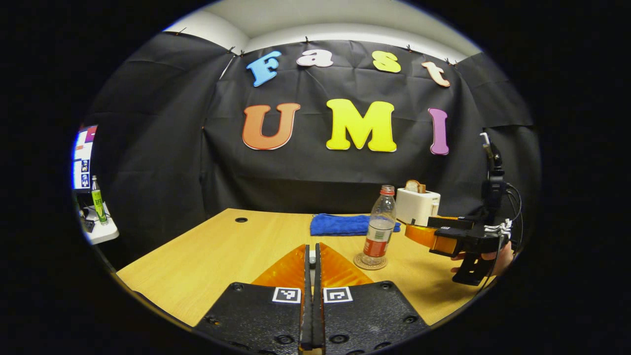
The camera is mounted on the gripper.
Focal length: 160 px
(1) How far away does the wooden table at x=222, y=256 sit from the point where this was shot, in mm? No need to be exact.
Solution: Around 303 mm.
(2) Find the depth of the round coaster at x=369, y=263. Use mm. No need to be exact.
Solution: Its depth is about 312 mm.
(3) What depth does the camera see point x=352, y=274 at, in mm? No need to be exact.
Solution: Around 91 mm.
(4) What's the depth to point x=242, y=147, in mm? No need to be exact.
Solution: Maybe 725 mm.
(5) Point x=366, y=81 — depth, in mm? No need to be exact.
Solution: The camera is 663 mm from point x=366, y=81.
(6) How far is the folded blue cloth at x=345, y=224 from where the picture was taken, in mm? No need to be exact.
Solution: Somewhere near 539 mm.
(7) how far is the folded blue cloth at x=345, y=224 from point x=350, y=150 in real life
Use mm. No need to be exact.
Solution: About 368 mm apart.
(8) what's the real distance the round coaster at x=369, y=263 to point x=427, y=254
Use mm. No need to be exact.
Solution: roughly 192 mm
